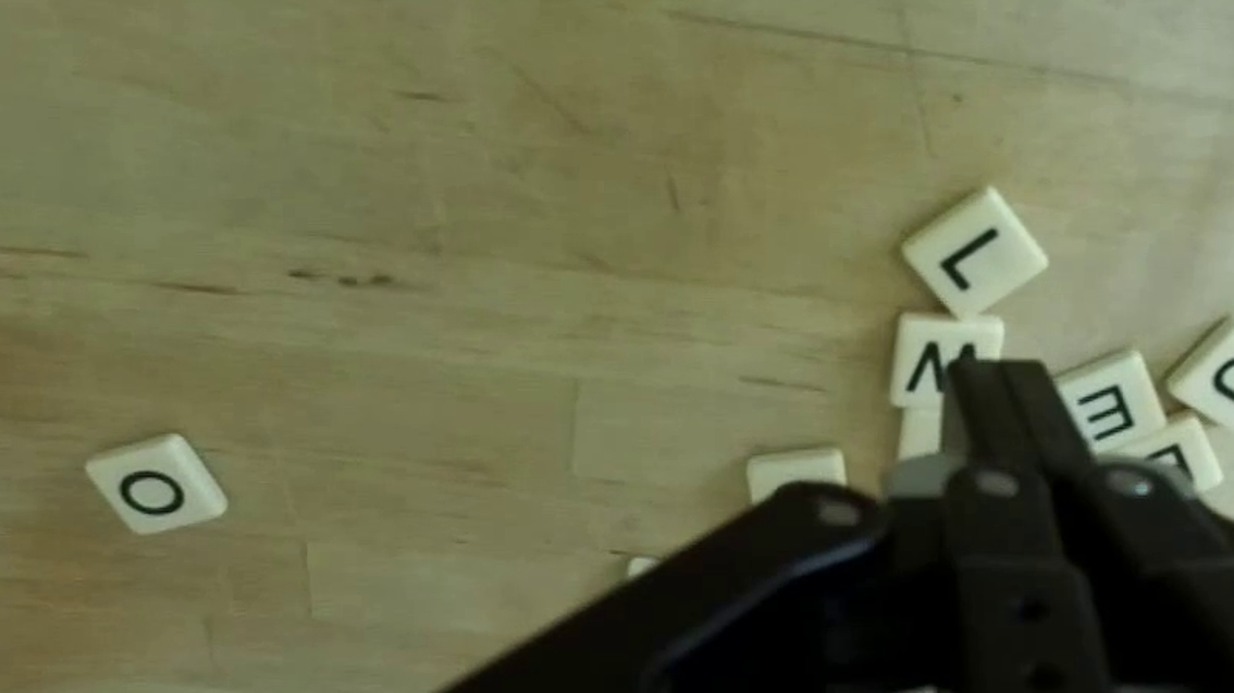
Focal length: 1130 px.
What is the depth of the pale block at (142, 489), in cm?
21.7
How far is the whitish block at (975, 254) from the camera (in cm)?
19.3
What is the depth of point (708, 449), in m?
0.218
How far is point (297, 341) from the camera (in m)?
0.202
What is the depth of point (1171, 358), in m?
0.211
